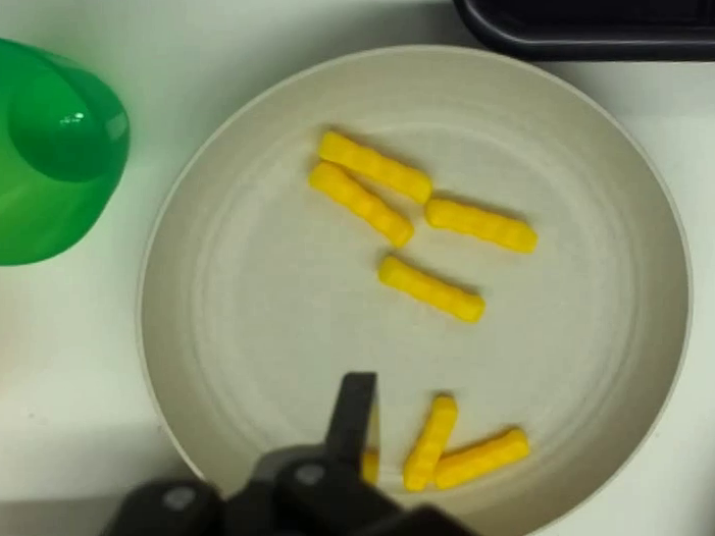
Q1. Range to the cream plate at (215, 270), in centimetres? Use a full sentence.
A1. The depth of the cream plate at (215, 270) is 35.0 centimetres.

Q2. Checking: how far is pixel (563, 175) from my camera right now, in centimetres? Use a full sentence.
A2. From the lens, pixel (563, 175) is about 33.1 centimetres away.

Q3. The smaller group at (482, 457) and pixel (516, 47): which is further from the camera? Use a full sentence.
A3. Of the smaller group at (482, 457) and pixel (516, 47), the one with the larger depth is the smaller group at (482, 457).

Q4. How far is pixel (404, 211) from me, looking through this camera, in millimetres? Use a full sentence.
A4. Pixel (404, 211) lies at roughly 339 millimetres from the camera.

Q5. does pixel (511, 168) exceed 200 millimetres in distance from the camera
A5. yes

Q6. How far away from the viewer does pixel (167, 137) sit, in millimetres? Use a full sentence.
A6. The distance from the camera to pixel (167, 137) is 337 millimetres.

